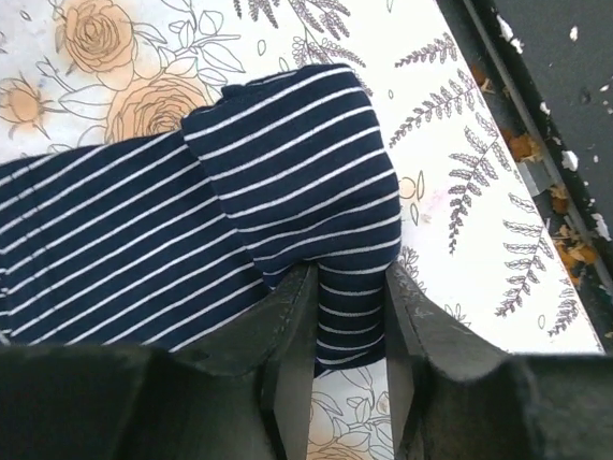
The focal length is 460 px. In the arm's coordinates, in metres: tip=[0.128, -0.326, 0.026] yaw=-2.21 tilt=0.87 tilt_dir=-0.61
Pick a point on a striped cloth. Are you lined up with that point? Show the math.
Striped cloth: at (119, 242)
Going straight down, the gripper lands at: (350, 272)
Offset right in the picture: about -0.079 m
Offset up in the picture: about 0.009 m
Picture right, in the arm's axes = (cos(yaw), sin(yaw)) = (cos(-2.21), sin(-2.21)) = (-0.597, -0.803)
Picture up, in the arm's axes = (-sin(yaw), cos(yaw)) = (0.803, -0.597)
Move = offset right * picture right + offset up * picture up = -0.079 * (-0.597, -0.803) + 0.009 * (0.803, -0.597) = (0.054, 0.058) m
Target = tip + move = (0.128, -0.326) + (0.054, 0.058) = (0.182, -0.268) m
Distance to move = sqrt(0.054^2 + 0.058^2) = 0.079 m
Lined up (within 0.02 m)? 0.079 >= 0.02, so no
